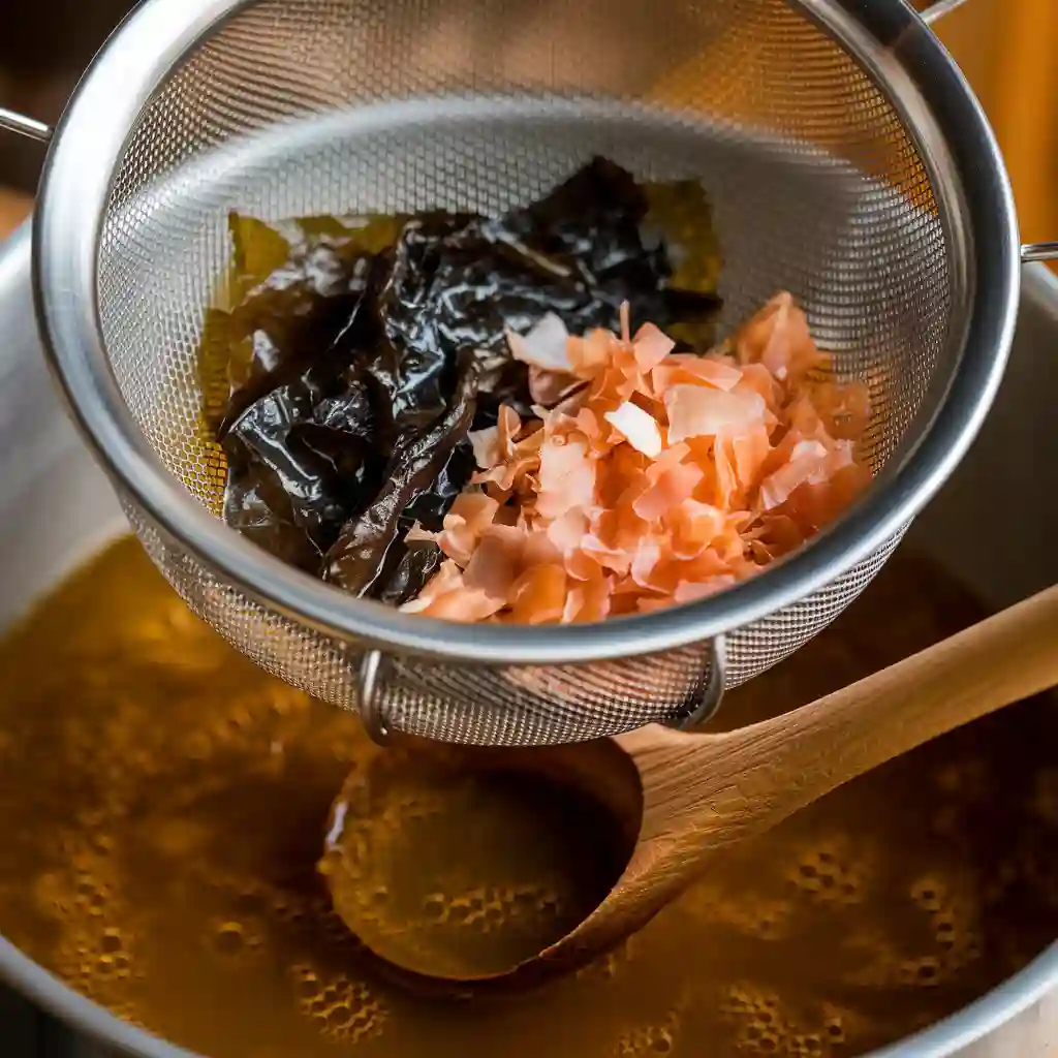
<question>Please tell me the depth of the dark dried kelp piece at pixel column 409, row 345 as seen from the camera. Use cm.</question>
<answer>40.7 centimetres</answer>
